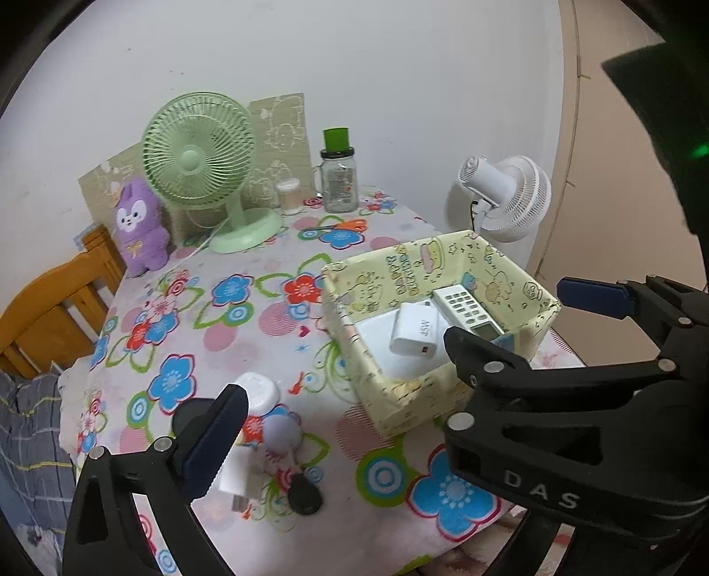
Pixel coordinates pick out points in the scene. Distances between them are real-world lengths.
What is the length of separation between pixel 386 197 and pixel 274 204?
0.28m

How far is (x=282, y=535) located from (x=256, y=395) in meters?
0.14

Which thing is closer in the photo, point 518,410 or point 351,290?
point 518,410

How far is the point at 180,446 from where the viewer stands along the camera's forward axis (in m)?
0.07

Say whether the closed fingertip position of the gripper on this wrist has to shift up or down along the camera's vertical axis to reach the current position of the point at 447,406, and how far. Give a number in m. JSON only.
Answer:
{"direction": "down", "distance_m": 0.052}

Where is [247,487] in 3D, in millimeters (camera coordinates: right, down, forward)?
(-91, 147, 177)

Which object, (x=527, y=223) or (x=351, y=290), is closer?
(x=351, y=290)

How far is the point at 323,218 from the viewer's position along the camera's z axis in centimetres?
55.6

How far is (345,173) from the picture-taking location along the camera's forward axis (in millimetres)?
511

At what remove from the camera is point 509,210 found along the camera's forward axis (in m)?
0.65

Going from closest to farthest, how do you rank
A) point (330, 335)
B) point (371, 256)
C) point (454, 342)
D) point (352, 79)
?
point (454, 342) → point (371, 256) → point (330, 335) → point (352, 79)

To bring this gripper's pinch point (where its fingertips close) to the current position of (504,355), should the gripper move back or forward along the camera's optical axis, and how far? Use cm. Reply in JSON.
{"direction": "back", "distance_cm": 4.5}

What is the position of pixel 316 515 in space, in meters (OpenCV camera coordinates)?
(-0.036, 0.178, 0.184)

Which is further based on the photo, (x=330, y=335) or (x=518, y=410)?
(x=330, y=335)

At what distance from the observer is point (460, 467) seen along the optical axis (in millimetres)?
65

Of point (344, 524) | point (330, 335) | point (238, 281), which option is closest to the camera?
point (344, 524)

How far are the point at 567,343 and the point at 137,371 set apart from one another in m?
1.61

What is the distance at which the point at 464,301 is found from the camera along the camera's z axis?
1.039 feet

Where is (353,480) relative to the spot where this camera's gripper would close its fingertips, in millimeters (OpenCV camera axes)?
(-3, 117, 77)

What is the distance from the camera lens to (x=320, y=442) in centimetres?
23.5

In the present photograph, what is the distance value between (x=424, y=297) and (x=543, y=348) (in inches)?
6.79

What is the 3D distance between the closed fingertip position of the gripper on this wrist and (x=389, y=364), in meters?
0.16

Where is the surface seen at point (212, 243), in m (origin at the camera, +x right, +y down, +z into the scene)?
(-0.307, -0.139, 0.505)

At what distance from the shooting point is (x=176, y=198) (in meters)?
0.36

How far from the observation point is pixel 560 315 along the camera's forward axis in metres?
1.10

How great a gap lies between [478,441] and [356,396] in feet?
0.73

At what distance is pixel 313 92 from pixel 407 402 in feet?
2.14
